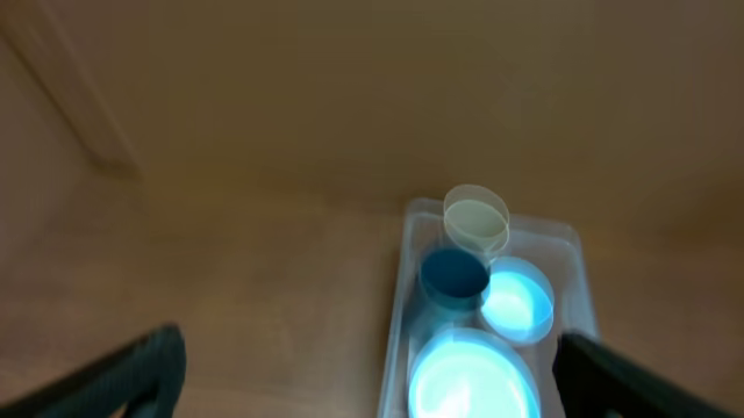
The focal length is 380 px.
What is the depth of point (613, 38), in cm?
48.7
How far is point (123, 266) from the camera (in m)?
0.636
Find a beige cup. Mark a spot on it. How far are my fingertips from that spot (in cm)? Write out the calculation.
Where the fingertips would meet: at (370, 343), depth ≈ 9.5 cm
Beige cup: at (477, 213), depth ≈ 51.7 cm
Forward = object depth - fingertip depth = 51.7 - 9.5 = 42.2 cm
Right of the fingertips ≈ 14.2 cm
Down from the fingertips ≈ -3.0 cm
Distance = √(forward² + right² + down²) = √(42.2² + 14.2² + (-3.0)²) = 44.6 cm
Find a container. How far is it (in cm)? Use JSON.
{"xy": [543, 239], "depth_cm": 62.8}
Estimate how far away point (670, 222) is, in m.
0.769
